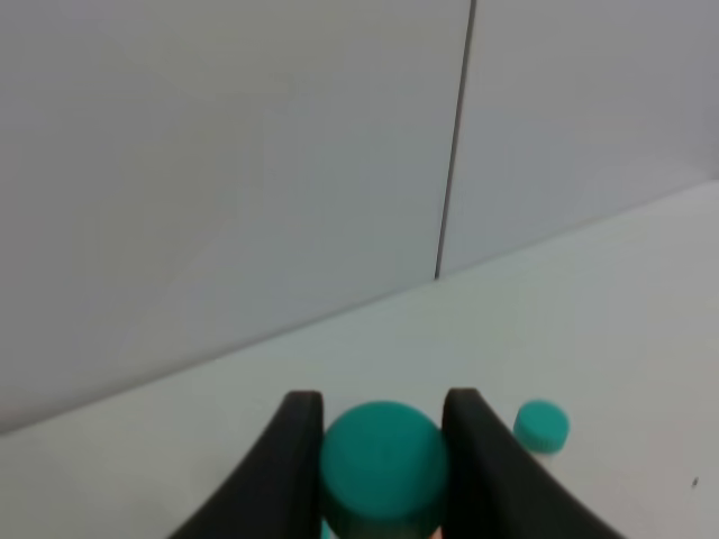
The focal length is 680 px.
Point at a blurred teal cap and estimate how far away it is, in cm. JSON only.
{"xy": [382, 465], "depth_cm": 10.4}
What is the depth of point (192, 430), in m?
0.422
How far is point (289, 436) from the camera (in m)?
0.102
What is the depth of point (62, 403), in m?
0.426
